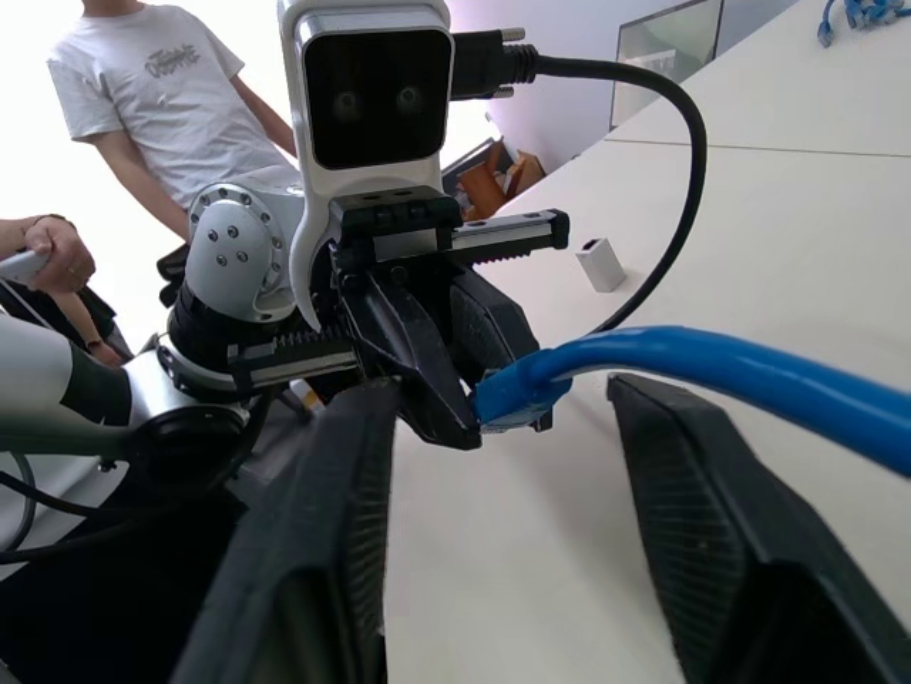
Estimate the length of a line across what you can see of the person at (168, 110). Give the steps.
True size ≈ 33.6 cm
Edges: (111, 168), (230, 49)
Size in the image = √((230 − 111)² + (168 − 49)²) = 168 px
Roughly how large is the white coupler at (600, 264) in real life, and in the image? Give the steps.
True size ≈ 3.9 cm
Edges: (588, 241), (613, 289)
Size in the image = √((613 − 588)² + (289 − 241)²) = 54 px
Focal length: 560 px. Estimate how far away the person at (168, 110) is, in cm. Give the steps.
Depth = focal length × true size / size in the image = 560 × 33.6 / 168 = 112.0 cm
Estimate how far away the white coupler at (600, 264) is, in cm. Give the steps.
Depth = focal length × true size / size in the image = 560 × 3.9 / 54 = 40.4 cm
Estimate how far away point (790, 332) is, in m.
0.270
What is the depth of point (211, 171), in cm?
107.8
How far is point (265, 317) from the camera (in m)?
0.282
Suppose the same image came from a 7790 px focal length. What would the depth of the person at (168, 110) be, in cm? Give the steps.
Depth = focal length × true size / size in the image = 7790 × 33.6 / 168 = 1558.0 cm
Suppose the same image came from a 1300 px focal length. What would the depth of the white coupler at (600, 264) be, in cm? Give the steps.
Depth = focal length × true size / size in the image = 1300 × 3.9 / 54 = 93.9 cm
